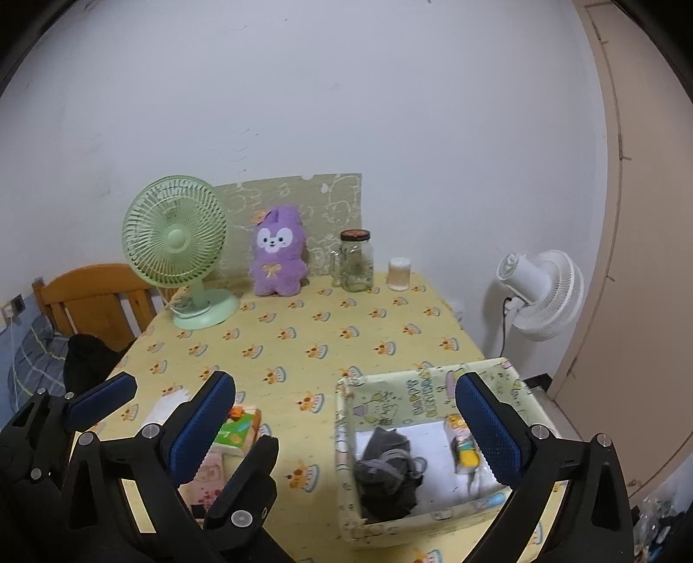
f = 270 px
**Question:** Need depth of the patterned fabric box at pixel (347, 416) from the camera. Use mm.
**Answer:** It's 224 millimeters away.

**Question:** which one closer to camera, the surface at (201, 189) or the surface at (263, 179)?
**Answer:** The surface at (201, 189) is closest.

**Question:** What's the distance between the patterned fabric box at pixel (347, 416) and the surface at (201, 189)? Use mm.
**Answer:** approx 430 millimeters

**Question:** How far does the surface at (153, 369) lie from the point of view of this shot? Use mm.
**Answer:** The surface at (153, 369) sits about 388 millimeters away.

**Question:** The surface at (248, 512) to the surface at (263, 179), how far? Use mm.
**Answer:** About 687 millimeters, straight-line.

